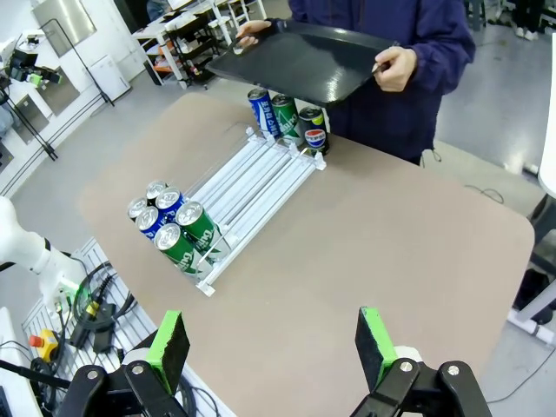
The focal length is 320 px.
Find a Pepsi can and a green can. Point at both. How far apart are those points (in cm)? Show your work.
Pepsi can: pixel (311, 116), depth ≈ 63.8 cm
Green can: pixel (170, 241), depth ≈ 49.8 cm
Gap in the image plane ≈ 35.0 cm
Depth gap = 63.8 - 49.8 = 14.0 cm
Straight-line distance = √(gap in the image plane² + depth gap²) = √(35.0² + 14.0²) = 37.7 cm
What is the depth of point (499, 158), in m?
1.62
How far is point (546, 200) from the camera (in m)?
1.15
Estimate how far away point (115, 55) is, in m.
3.66
